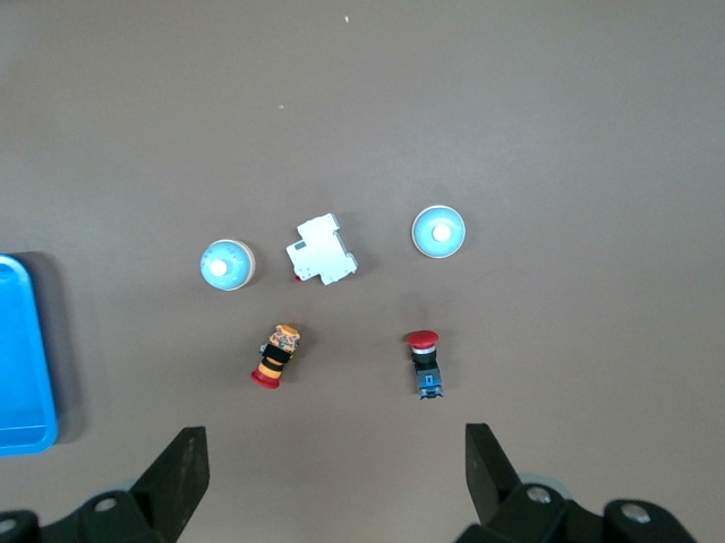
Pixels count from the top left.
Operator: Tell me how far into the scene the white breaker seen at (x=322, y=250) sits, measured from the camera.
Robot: 514 mm
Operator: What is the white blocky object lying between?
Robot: two round blue objects
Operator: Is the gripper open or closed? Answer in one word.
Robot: open
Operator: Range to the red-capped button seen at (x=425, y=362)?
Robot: 531 mm
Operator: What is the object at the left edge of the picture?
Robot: a blue tray
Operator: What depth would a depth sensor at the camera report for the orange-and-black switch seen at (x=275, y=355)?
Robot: 540 mm
